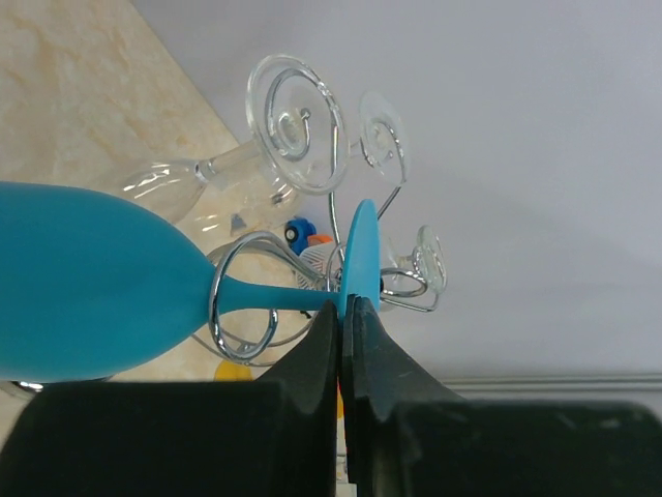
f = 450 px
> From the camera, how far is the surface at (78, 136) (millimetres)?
482 mm.
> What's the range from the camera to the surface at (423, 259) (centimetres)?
About 34.6 cm.
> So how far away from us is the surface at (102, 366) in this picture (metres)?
0.138 m or so.
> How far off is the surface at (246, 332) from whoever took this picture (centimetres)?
About 65.8 cm from the camera.
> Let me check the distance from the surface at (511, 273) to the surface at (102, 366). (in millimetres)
Just about 777 mm.
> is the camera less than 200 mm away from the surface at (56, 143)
No.
